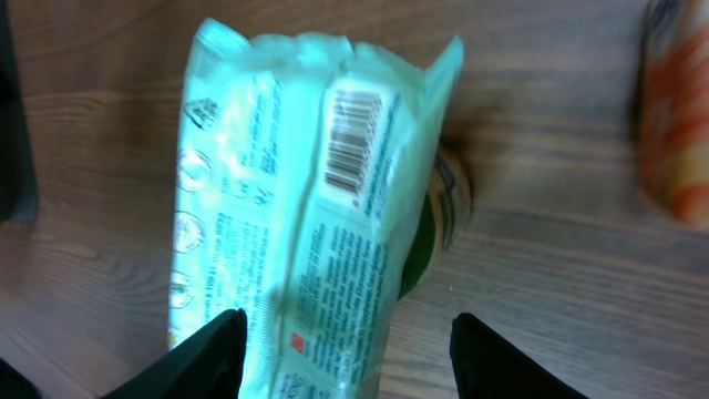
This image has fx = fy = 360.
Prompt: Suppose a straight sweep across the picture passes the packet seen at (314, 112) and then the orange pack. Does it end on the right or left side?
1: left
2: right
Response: 2

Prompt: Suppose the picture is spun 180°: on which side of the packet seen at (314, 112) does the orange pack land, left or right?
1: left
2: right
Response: 1

